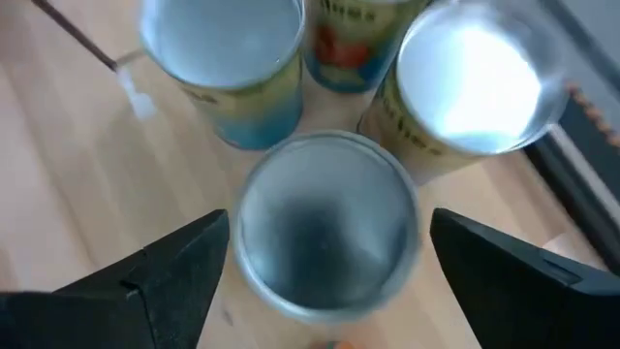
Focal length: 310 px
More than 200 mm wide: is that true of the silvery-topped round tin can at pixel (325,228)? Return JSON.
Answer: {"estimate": false}
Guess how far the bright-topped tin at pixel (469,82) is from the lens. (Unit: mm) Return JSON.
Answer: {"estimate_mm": 122}
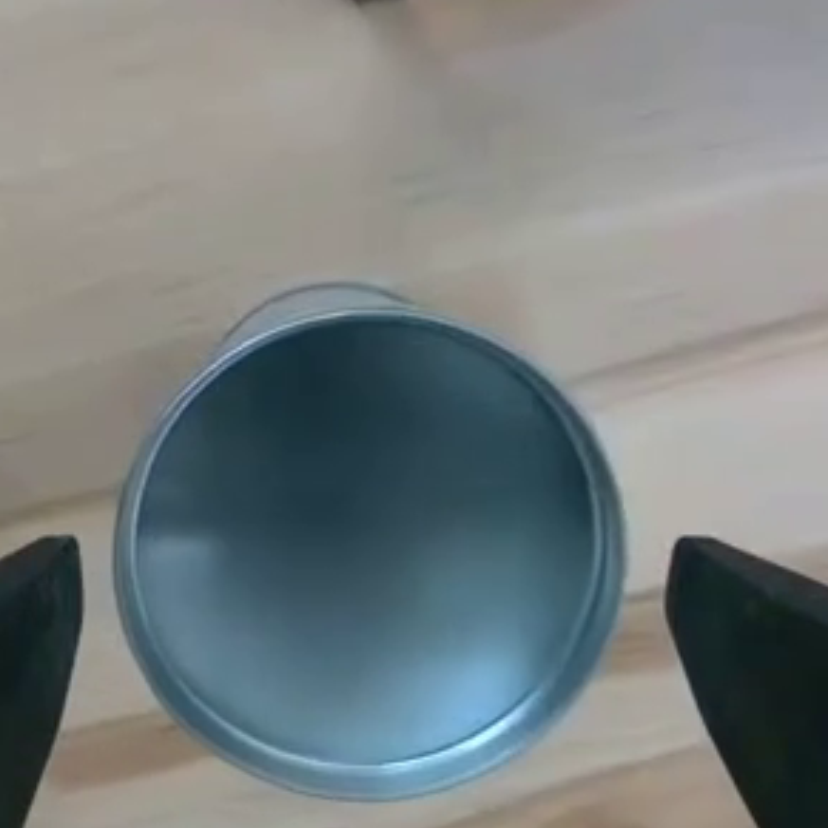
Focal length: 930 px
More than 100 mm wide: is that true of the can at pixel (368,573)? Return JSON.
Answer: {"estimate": false}
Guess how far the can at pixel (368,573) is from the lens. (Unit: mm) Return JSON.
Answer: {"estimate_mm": 127}
